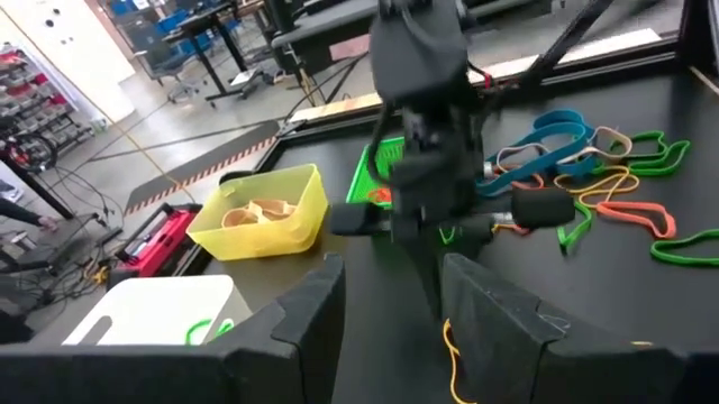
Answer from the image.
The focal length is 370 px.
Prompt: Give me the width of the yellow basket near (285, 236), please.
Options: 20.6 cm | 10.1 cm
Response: 20.6 cm

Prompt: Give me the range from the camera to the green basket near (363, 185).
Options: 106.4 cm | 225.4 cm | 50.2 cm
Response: 50.2 cm

